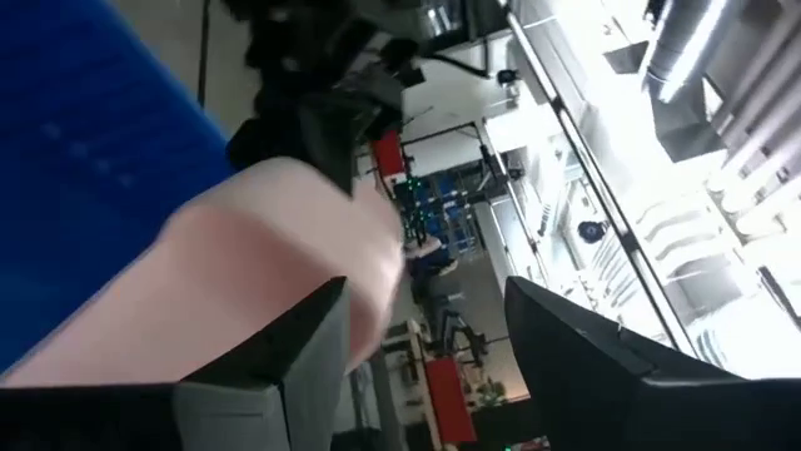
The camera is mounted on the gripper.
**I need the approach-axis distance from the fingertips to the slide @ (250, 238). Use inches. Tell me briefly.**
About 2.5 inches along the axis.

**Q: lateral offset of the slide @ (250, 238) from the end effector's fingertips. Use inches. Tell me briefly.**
It's 2.9 inches to the left.

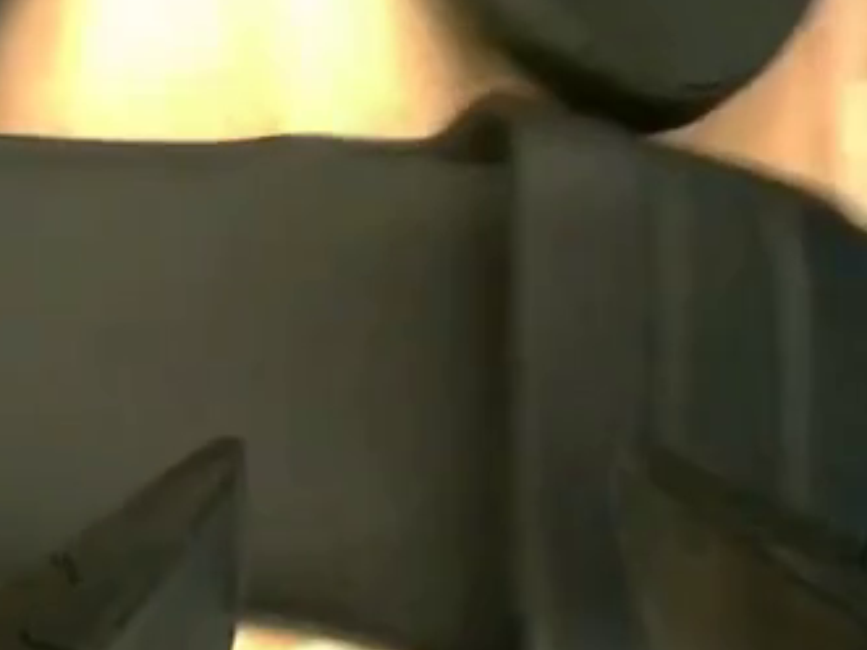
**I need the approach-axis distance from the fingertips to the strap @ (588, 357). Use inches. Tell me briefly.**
About 1.7 inches along the axis.

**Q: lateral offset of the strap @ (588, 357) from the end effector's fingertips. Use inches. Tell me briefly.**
It's 1.1 inches to the right.

